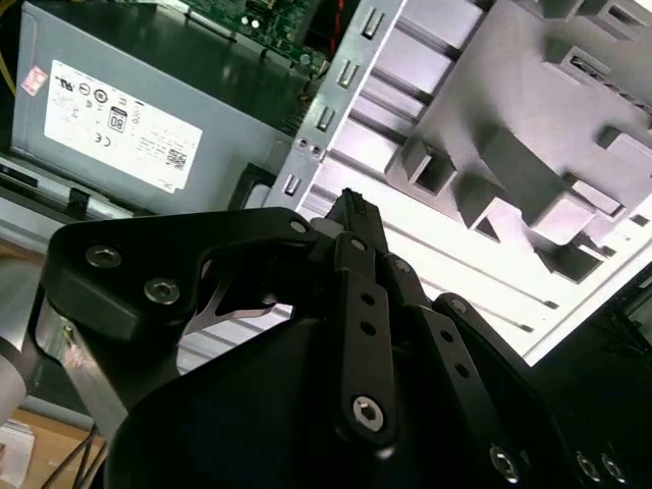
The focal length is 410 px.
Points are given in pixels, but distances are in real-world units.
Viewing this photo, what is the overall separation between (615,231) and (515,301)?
4.60 inches

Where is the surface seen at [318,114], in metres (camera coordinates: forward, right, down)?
(0.185, -0.003, -0.058)

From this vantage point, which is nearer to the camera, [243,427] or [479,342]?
[243,427]

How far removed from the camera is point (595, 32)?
29.9 cm

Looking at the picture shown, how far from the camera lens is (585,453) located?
82 mm

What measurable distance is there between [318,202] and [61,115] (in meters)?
0.230

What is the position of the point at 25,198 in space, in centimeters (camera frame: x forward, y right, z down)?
(22.4, -16.7, -2.4)

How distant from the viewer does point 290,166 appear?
0.654 feet

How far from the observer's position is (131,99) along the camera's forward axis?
0.662 feet

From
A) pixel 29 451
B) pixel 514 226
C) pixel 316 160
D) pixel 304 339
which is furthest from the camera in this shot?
pixel 29 451

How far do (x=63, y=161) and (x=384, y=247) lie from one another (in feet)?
0.627

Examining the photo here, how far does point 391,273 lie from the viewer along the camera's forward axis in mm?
121

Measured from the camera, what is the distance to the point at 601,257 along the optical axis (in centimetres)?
35.2

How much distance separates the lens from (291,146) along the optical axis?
195 millimetres

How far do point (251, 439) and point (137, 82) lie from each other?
0.633 feet

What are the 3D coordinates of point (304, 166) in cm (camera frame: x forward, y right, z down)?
(19.9, -1.0, -3.7)

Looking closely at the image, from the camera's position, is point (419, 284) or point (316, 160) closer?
point (419, 284)

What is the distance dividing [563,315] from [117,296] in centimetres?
48.7

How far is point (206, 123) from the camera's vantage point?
8.09 inches

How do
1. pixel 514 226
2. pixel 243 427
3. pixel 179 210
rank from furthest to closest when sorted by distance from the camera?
pixel 514 226, pixel 179 210, pixel 243 427

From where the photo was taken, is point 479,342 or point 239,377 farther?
point 479,342

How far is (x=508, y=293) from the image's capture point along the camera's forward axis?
1.427 feet

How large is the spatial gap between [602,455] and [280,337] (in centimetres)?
7.2
